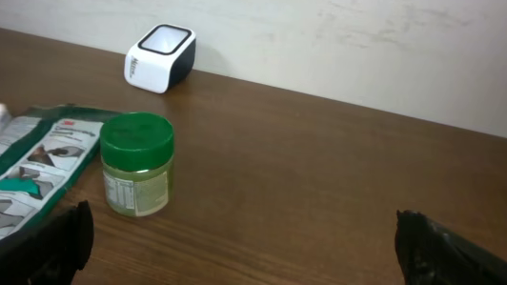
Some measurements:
If a scanner bar swept this photo starting at its right side, which would it pass over sooner, the smooth green lid or the teal packet near (2, 184)?
the smooth green lid

In the camera image, is it false that the teal packet near (2, 184) isn't on the smooth green lid's right?
no

If this photo were flipped upside down, would the smooth green lid appear below the teal packet near (2, 184)?
yes

